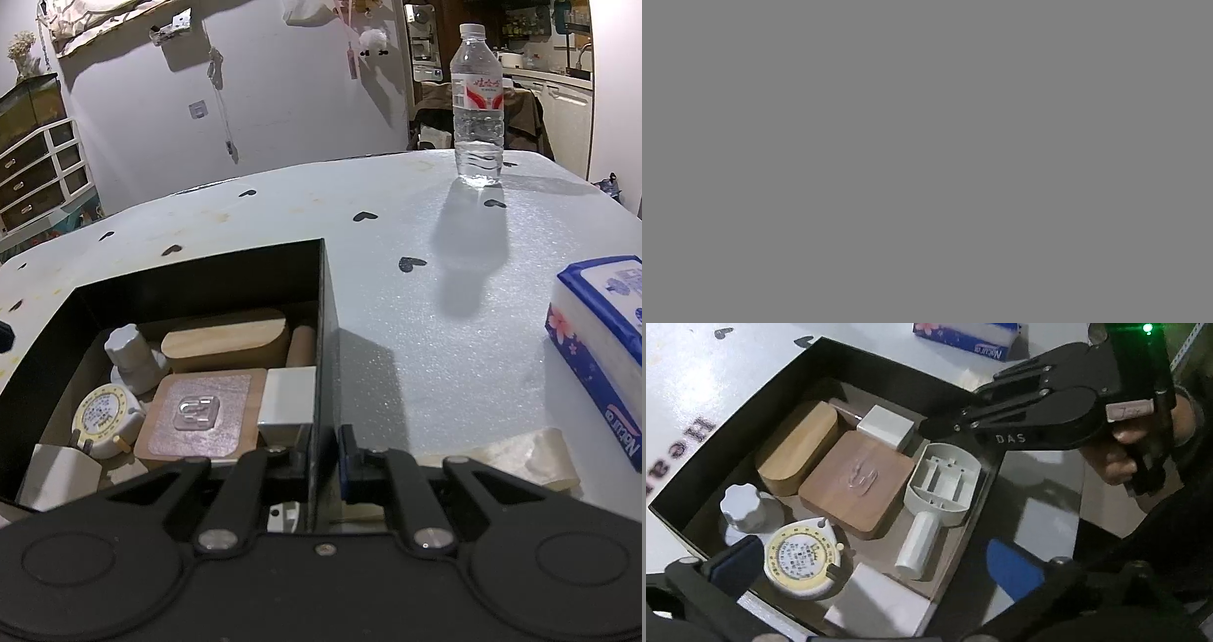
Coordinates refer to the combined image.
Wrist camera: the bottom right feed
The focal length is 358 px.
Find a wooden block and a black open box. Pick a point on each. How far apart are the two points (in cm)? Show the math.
Wooden block: at (798, 449), depth ~ 26.9 cm
Black open box: at (743, 432), depth ~ 25.1 cm
Gap in the image plane ~ 4.0 cm
Depth gap = 26.9 - 25.1 = 1.8 cm
Straight-line distance = sqrt(gap in the image plane**2 + depth gap**2) = sqrt(4.0**2 + 1.8**2) = 4.4 cm
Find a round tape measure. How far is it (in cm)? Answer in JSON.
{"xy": [803, 559], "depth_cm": 22.4}
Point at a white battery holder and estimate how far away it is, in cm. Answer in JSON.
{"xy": [941, 483], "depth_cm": 26.7}
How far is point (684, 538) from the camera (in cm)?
18.0
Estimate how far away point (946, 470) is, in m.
0.272
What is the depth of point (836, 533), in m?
0.254
